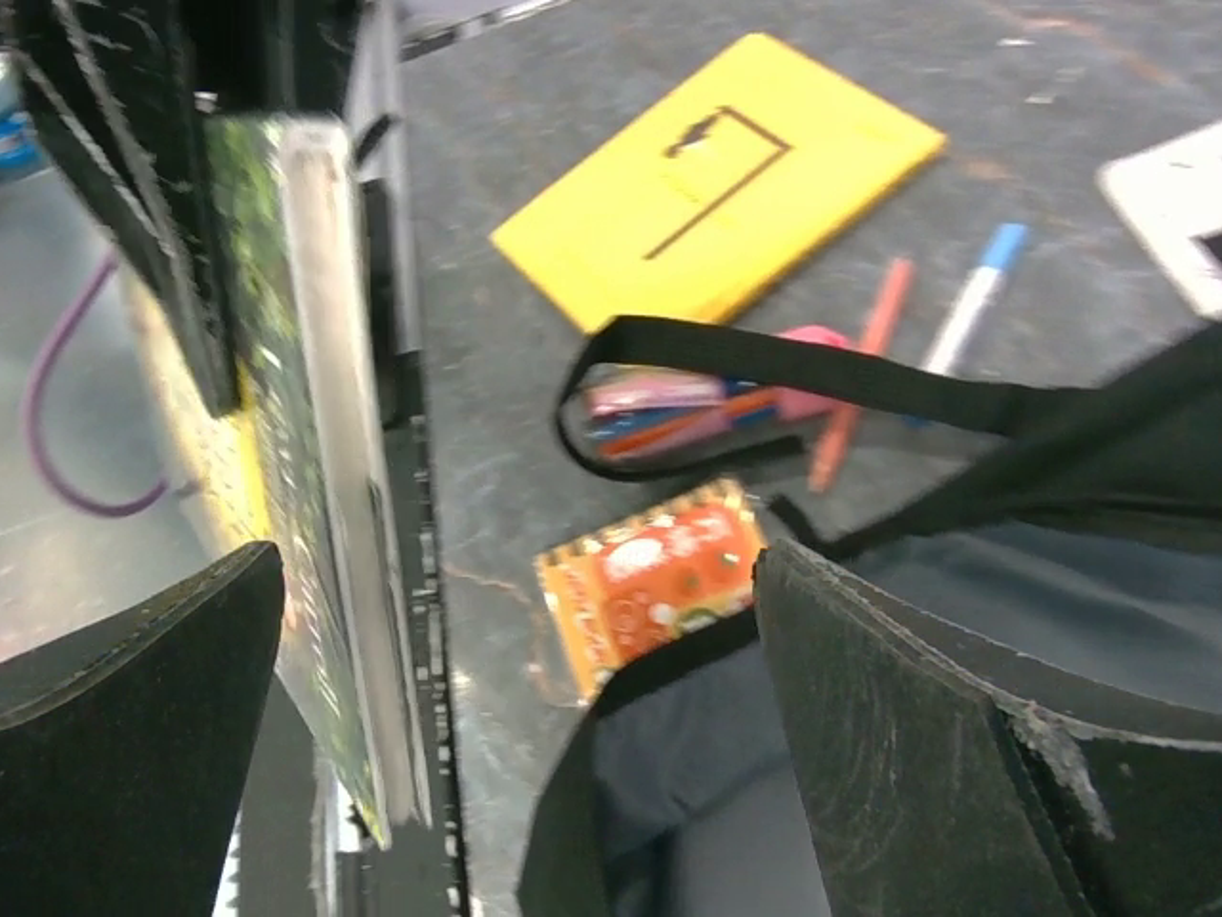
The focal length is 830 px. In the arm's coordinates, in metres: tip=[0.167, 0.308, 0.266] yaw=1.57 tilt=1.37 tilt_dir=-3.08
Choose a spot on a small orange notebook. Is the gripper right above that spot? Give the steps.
Small orange notebook: at (650, 579)
Where the gripper would land: (668, 737)
Error right in the picture ~ -0.005 m
Error up in the picture ~ 0.076 m
Picture right, in the arm's axes = (cos(yaw), sin(yaw)) = (cos(1.57), sin(1.57)) = (0.001, 1.000)
Picture up, in the arm's axes = (-sin(yaw), cos(yaw)) = (-1.000, 0.001)
Move = error right * picture right + error up * picture up = -0.005 * (0.001, 1.000) + 0.076 * (-1.000, 0.001) = (-0.076, -0.005) m
New position = tip + move = (0.167, 0.308) + (-0.076, -0.005) = (0.091, 0.303) m
Distance to move = sqrt((-0.076)**2 + (-0.005)**2) = 0.076 m
Lined up (within 0.02 m)? 0.076 >= 0.02, so no
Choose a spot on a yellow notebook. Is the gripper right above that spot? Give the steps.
Yellow notebook: at (715, 180)
Where the gripper would land: (668, 737)
Error right in the picture ~ 0.050 m
Error up in the picture ~ 0.312 m
Picture right, in the arm's axes = (cos(yaw), sin(yaw)) = (cos(1.57), sin(1.57)) = (0.001, 1.000)
Picture up, in the arm's axes = (-sin(yaw), cos(yaw)) = (-1.000, 0.001)
Move = error right * picture right + error up * picture up = 0.050 * (0.001, 1.000) + 0.312 * (-1.000, 0.001) = (-0.312, 0.050) m
New position = tip + move = (0.167, 0.308) + (-0.312, 0.050) = (-0.145, 0.358) m
Distance to move = sqrt((-0.312)**2 + 0.050**2) = 0.316 m
Lined up (within 0.02 m)? 0.316 >= 0.02, so no
